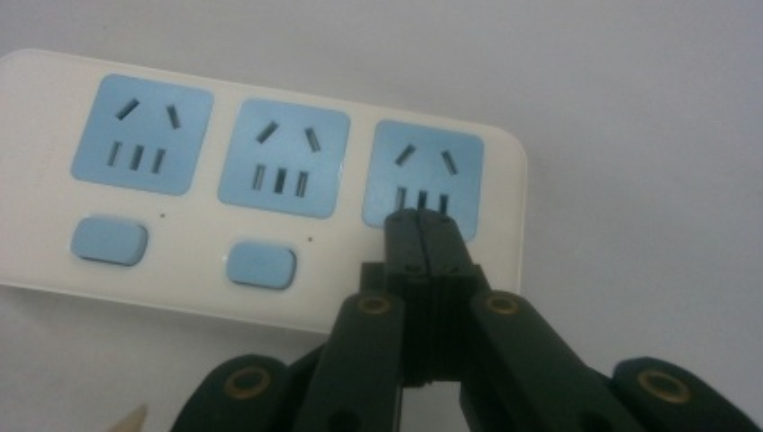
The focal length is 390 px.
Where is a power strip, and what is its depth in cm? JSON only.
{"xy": [200, 191], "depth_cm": 11.1}
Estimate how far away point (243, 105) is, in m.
0.12
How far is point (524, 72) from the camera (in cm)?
16.3
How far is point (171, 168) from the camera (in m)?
0.11
